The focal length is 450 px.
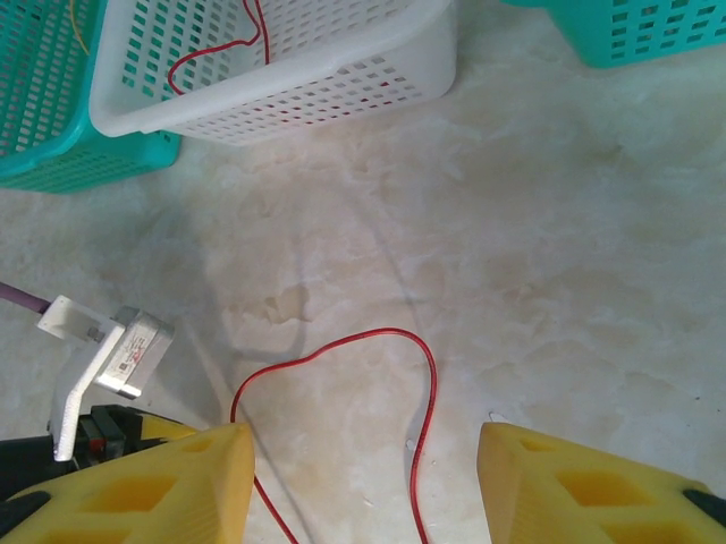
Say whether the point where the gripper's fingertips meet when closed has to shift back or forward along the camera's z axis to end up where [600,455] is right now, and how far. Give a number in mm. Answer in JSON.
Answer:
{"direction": "back", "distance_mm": 19}

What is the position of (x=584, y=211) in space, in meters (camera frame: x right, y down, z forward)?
(0.118, -0.035, 0.236)

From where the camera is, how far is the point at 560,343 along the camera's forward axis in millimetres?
228

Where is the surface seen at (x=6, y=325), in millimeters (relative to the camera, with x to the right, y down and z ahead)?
(-410, 56, 507)

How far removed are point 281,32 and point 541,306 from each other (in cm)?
30.8

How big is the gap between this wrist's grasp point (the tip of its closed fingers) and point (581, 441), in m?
0.166

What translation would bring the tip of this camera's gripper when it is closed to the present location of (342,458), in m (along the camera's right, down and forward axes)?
(-0.014, 0.076, 0.179)

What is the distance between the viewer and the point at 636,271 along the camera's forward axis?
0.219 m

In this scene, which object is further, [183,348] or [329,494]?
[183,348]

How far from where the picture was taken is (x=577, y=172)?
24.2 centimetres

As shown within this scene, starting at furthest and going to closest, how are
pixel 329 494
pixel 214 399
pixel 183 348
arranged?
1. pixel 183 348
2. pixel 214 399
3. pixel 329 494

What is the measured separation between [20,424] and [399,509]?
16.51 inches

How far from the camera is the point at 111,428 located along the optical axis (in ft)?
0.778

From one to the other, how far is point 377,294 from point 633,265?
142mm

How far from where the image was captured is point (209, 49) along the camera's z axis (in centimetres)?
33.5

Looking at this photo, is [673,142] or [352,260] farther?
[352,260]

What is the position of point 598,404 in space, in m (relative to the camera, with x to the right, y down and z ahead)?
(0.114, 0.062, 0.215)

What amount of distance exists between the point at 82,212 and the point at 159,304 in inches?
7.27

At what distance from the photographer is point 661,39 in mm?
210

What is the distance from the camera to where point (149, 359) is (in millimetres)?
228

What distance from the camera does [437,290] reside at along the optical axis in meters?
0.266

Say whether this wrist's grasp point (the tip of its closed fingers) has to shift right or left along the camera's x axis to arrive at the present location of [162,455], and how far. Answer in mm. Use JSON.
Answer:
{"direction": "left", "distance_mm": 34}

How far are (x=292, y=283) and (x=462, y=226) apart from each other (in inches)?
5.00

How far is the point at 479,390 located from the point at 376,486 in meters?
0.084

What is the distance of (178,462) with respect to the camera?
0.072 metres

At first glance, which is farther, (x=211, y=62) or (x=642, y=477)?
(x=211, y=62)

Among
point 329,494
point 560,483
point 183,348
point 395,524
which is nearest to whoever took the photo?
point 560,483
